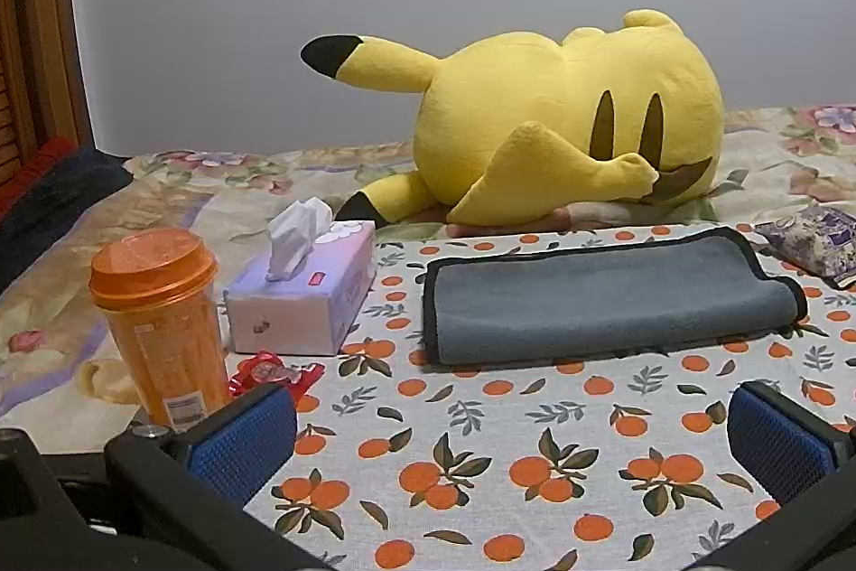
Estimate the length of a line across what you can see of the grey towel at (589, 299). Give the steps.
True size ≈ 30.6 cm
Opposite edges: (424, 318), (784, 277)
Size in pixels = sqrt((784 - 424)^2 + (318 - 277)^2) = 362 px
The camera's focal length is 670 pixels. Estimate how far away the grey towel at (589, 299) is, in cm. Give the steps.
Distance = focal length * true size / size in pixels = 670 * 30.6 / 362 = 56.6 cm
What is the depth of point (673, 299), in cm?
54.9
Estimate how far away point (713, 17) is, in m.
1.839
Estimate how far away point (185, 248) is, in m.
0.376
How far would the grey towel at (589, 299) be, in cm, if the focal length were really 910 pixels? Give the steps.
Distance = focal length * true size / size in pixels = 910 * 30.6 / 362 = 76.9 cm
